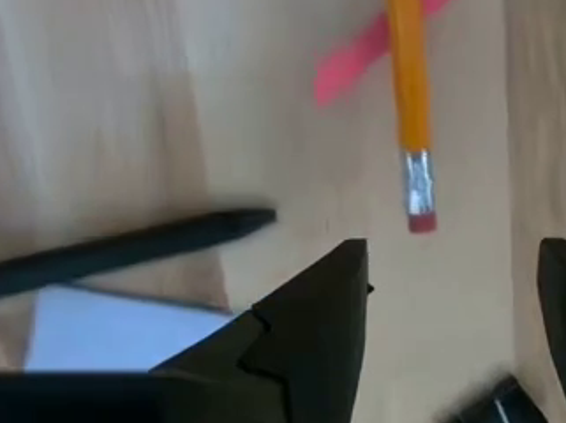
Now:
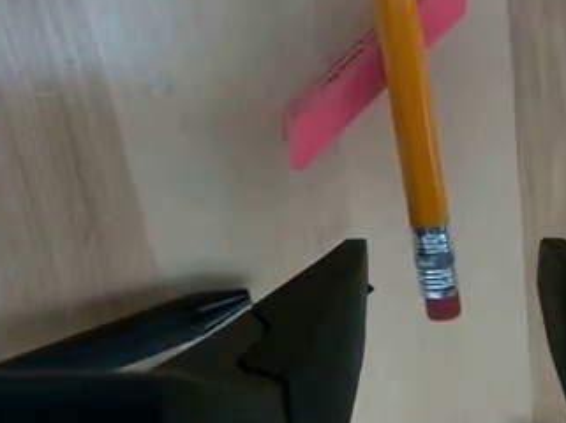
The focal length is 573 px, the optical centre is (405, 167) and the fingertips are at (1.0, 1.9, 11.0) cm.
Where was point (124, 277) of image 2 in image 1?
[183, 192]
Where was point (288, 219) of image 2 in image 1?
[312, 157]
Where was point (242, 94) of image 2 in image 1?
[284, 52]
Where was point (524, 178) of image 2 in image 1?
[512, 143]
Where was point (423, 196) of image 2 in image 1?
[409, 123]
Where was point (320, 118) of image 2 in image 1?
[338, 66]
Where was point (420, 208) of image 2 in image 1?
[406, 132]
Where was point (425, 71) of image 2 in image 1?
[421, 31]
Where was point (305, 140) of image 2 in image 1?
[326, 82]
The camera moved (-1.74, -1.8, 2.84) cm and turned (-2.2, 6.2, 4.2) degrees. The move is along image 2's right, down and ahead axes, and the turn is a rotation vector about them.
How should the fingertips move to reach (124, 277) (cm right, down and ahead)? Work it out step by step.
Match in image 1: (183, 192)
Lens distortion: small
Corrected for the turn = (183, 192) rotated by (2.2, -6.2, -4.2) degrees = (111, 190)
Disparity in y = 190 - 277 = -87 px
Pixels from centre = 190 - 167 = 23 px
Depth = (focal length × move down - pixels from centre × move ahead) / disparity = (573 × (-1.8) - 23 × 2.84) / (-87) = (-1031.4 - 65.32) / (-87) = -1096.72 / (-87) = 12.6 cm
Right of the camera = (x - centre x) × depth / focal length = (124 - 405) × 12.6 / 573 = -6.2 cm
Down from the camera = (y - centre y) × depth / focal length = (277 - 167) × 12.6 / 573 = 2.4 cm
From the fingertips = (right, down, depth) - fingertips = (-6.2, 2.4, 12.6) - (1.0, 1.9, 11.0) = (-7.2, 0.5, 1.6) cm
Between the fingers? no
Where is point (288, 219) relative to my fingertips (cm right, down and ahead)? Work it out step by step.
Match in image 1: (312, 157)
Lens distortion: small
Corrected for the turn = (312, 157) rotated by (2.2, -6.2, -4.2) degrees = (246, 144)
Disparity in y = 144 - 219 = -75 px
Pixels from centre = 144 - 167 = -23 px
Depth = (focal length × move down - pixels from centre × move ahead) / disparity = (573 × (-1.8) - (-23) × 2.84) / (-75) = (-1031.4 - (-65.32)) / (-75) = -966.08 / (-75) = 12.9 cm
Right of the camera = (x - centre x) × depth / focal length = (288 - 405) × 12.9 / 573 = -2.6 cm
Down from the camera = (y - centre y) × depth / focal length = (219 - 167) × 12.9 / 573 = 1.2 cm
From the fingertips = (right, down, depth) - fingertips = (-2.6, 1.2, 12.9) - (1.0, 1.9, 11.0) = (-3.6, -0.7, 1.9) cm
Between the fingers? no
